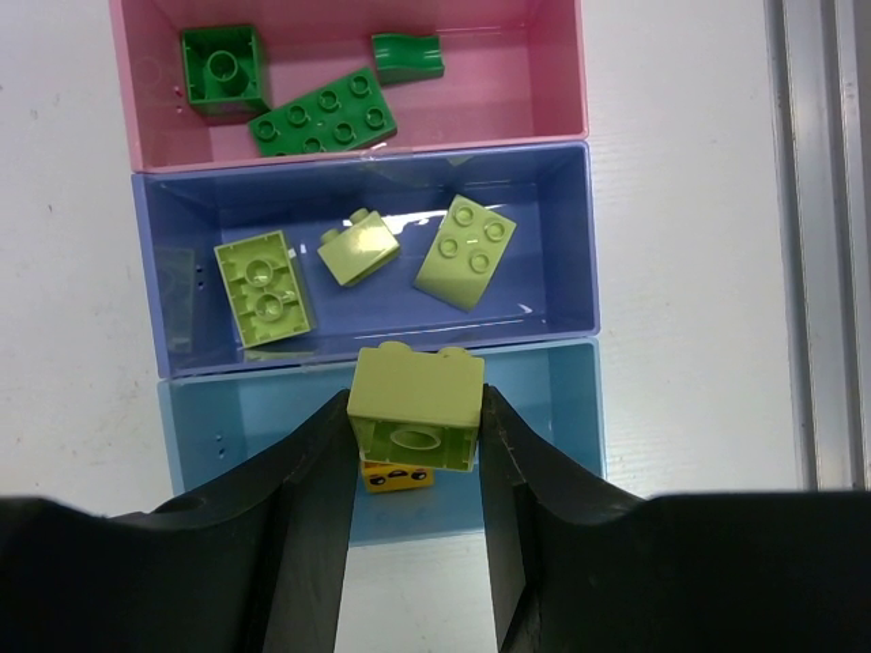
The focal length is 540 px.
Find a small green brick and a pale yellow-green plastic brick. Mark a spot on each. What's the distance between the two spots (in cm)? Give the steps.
Small green brick: at (261, 275), depth: about 24.8 cm
Pale yellow-green plastic brick: at (413, 402), depth: about 12.9 cm
Offset in the image plane: about 8.7 cm
Depth offset = 24.8 - 12.9 = 11.9 cm
Distance = sqrt(offset in the image plane^2 + depth offset^2) = sqrt(8.7^2 + 11.9^2) = 14.7 cm
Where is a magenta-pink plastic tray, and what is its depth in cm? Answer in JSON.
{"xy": [512, 89], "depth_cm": 26.3}
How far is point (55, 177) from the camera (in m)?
0.26
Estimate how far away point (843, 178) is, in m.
0.30
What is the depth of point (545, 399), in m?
0.28
